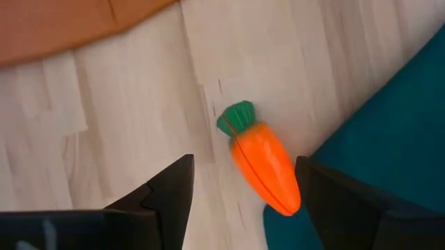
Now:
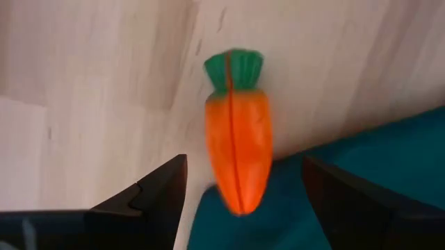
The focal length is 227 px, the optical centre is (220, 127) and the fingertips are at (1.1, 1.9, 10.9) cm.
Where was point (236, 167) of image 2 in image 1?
[264, 185]
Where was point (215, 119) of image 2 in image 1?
[237, 156]
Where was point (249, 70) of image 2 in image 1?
[242, 116]
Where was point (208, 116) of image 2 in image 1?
[233, 156]
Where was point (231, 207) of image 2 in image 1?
[281, 213]
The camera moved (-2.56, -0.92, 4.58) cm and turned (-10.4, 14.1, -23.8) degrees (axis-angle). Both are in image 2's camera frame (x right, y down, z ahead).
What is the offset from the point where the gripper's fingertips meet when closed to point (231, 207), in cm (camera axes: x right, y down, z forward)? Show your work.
In image 1: (281, 213)
Lens distortion: small
Corrected for the turn = (281, 213) rotated by (10.4, -14.1, 23.8) degrees = (195, 173)
Shift in x = 195 − 231 = -36 px
Pixels from centre = 195 − 220 = -25 px
Depth = (focal length × move right − pixels from centre × move ahead) / shift = (227 × (-2.56) − (-25) × 4.58) / (-36) = (-581.12 − (-114.5)) / (-36) = -466.62 / (-36) = 13.0 cm
Right of the camera = (x − centre x) × depth / focal length = (231 − 220) × 13.0 / 227 = 0.6 cm
Down from the camera = (y − centre y) × depth / focal length = (207 − 127) × 13.0 / 227 = 4.6 cm
From the fingertips = (right, down, depth) − fingertips = (0.6, 4.6, 13.0) − (1.1, 1.9, 10.9) = (-0.5, 2.7, 2.1) cm
Between the fingers? no
